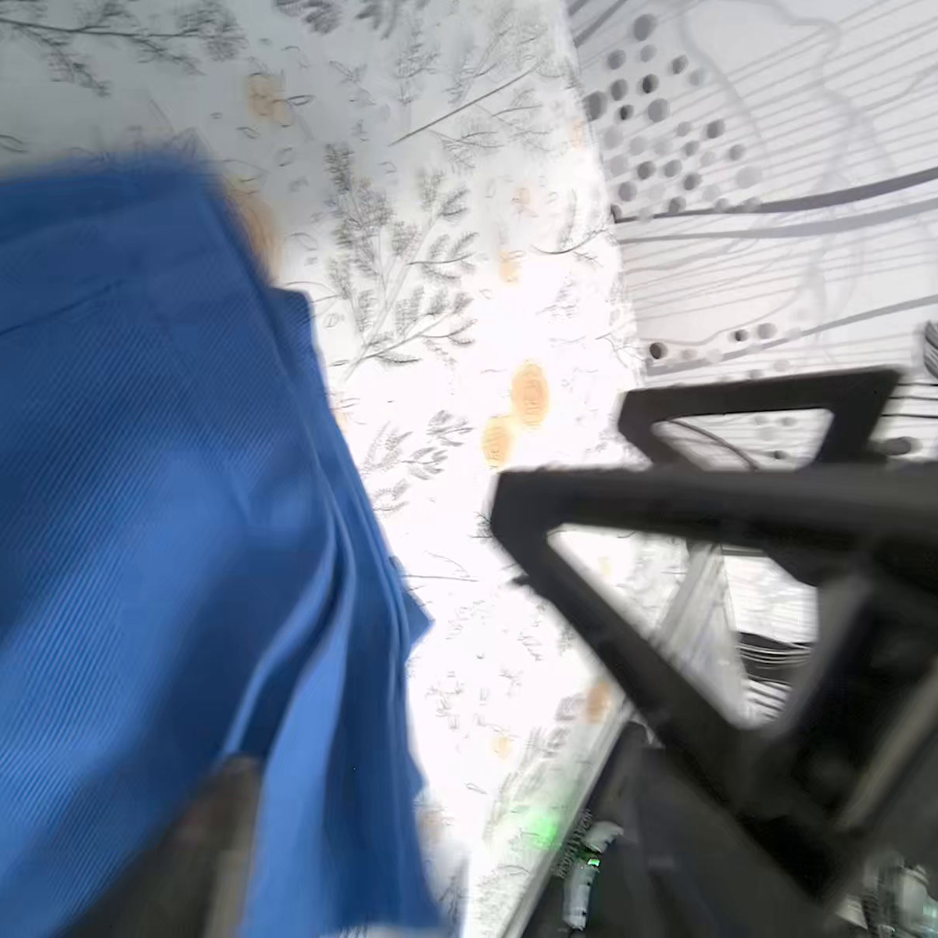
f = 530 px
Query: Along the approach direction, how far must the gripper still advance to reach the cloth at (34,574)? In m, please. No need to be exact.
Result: 0.04 m.
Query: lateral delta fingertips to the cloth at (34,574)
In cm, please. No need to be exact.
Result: 10 cm to the left.
